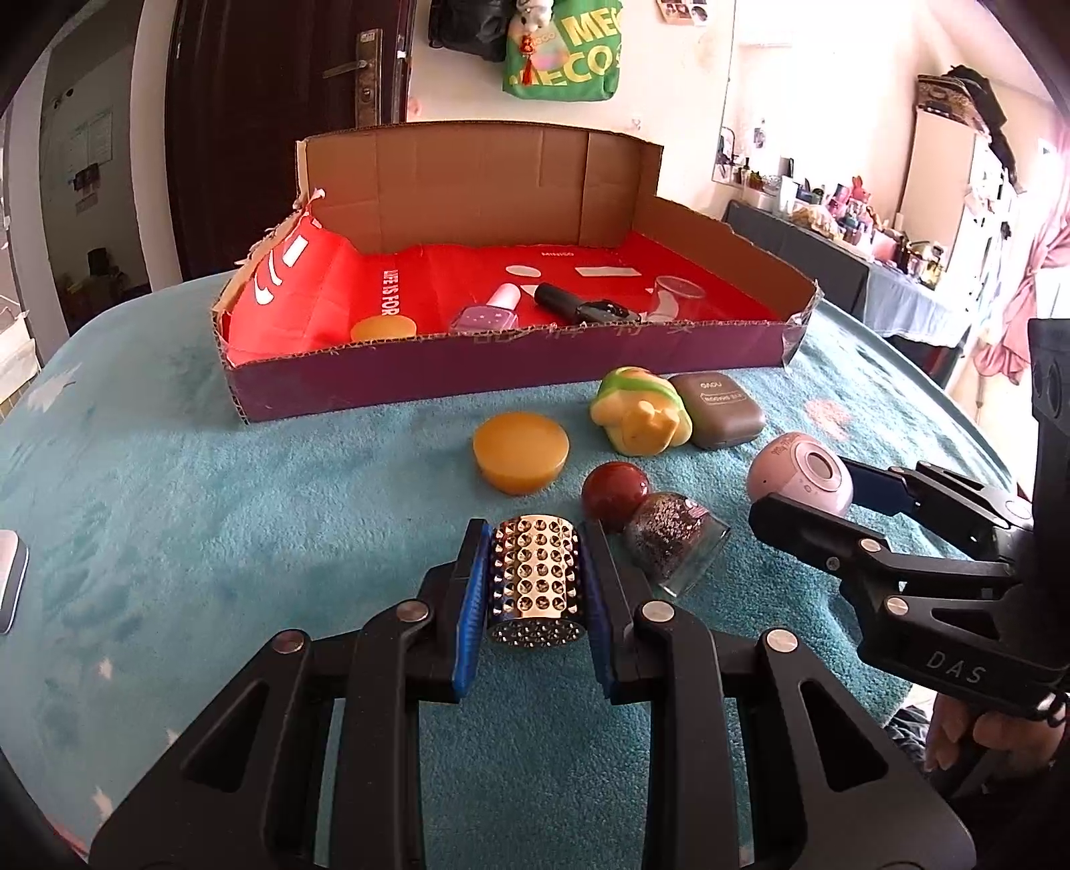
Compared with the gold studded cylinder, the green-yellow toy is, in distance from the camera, farther.
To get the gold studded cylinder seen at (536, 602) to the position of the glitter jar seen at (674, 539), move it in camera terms 4.4 cm to the right, 0.6 cm up and 3.0 cm forward.
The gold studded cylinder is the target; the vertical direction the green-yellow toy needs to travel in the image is down.
